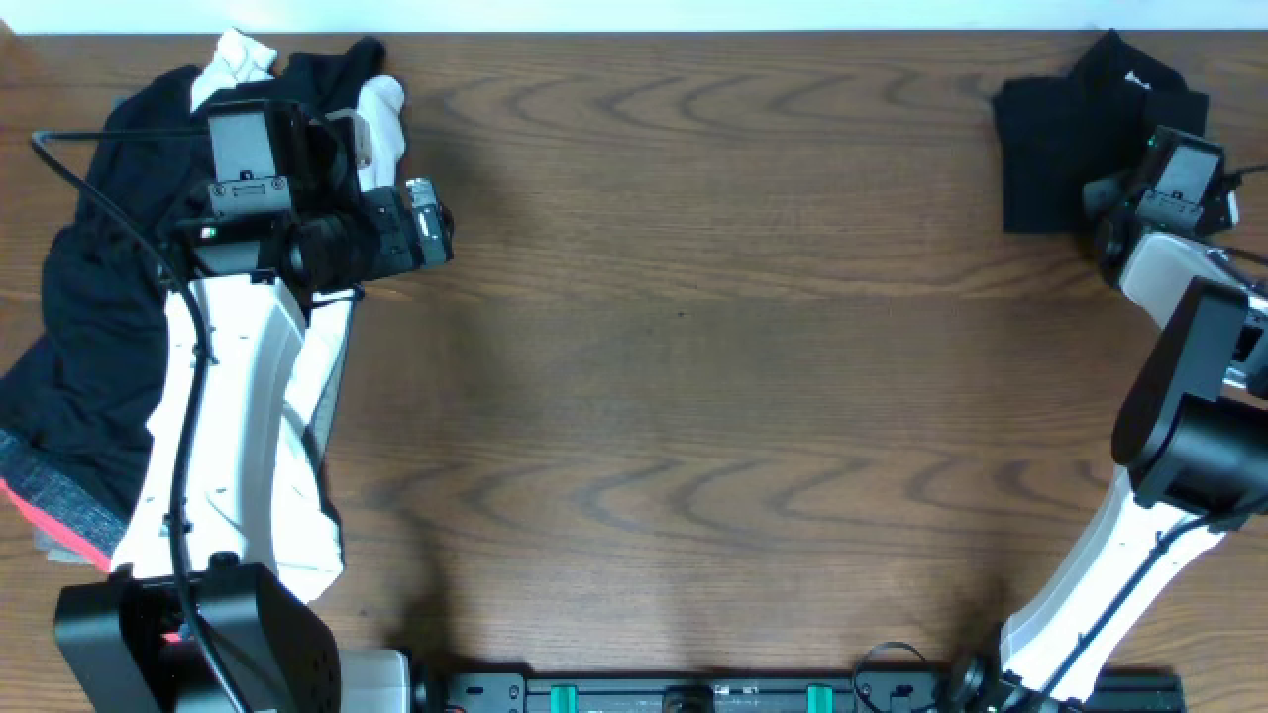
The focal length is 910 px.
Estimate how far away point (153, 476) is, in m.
0.446
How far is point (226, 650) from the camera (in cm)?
41.1
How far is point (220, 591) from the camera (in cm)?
40.5
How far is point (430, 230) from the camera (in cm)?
71.0
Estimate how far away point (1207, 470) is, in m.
0.541
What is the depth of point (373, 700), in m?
0.629
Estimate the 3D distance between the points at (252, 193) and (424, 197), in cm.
15.6
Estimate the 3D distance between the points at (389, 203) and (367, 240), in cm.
3.4
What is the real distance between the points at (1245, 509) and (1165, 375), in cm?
9.3
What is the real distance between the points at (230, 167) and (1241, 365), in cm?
65.4
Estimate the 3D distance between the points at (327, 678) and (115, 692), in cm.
10.1
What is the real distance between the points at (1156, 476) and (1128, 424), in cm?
4.1
